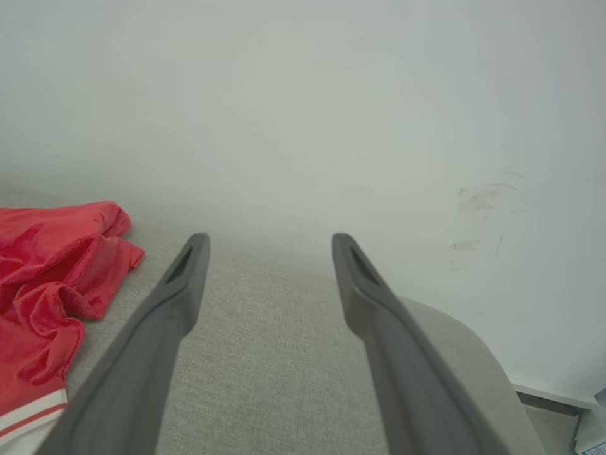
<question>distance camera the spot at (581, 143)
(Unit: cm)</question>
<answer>47.7</answer>
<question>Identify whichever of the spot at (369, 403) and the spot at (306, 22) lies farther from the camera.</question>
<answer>spot at (306, 22)</answer>
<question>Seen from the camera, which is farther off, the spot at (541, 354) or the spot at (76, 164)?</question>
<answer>spot at (541, 354)</answer>
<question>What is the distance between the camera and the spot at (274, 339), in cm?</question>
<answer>30.3</answer>
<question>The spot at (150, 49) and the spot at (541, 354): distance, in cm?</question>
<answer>95.5</answer>
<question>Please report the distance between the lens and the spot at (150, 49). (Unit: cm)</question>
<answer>44.0</answer>
